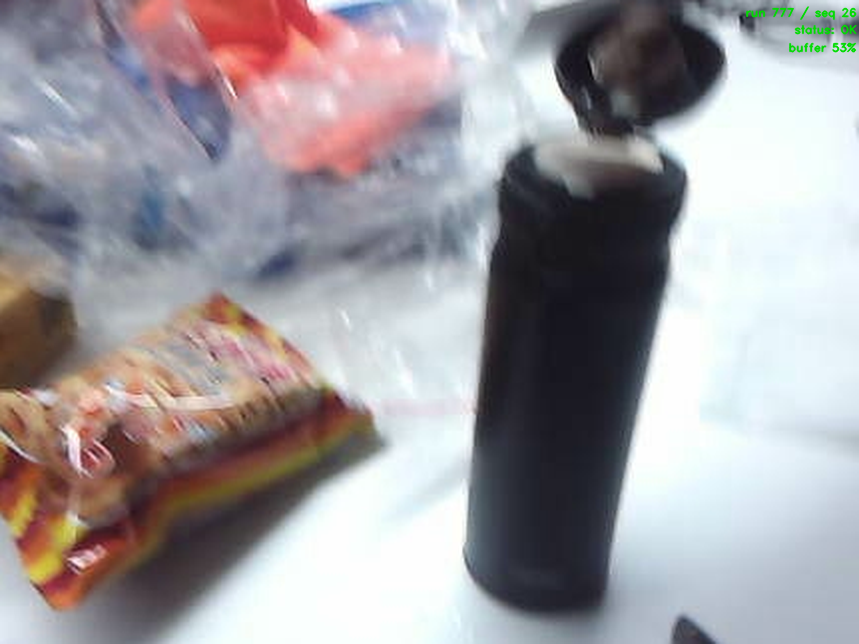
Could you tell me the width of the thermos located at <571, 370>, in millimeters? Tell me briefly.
Close to 57 millimeters.
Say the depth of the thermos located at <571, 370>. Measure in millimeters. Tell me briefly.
Close to 308 millimeters.
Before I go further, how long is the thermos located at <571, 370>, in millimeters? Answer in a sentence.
That's around 206 millimeters.
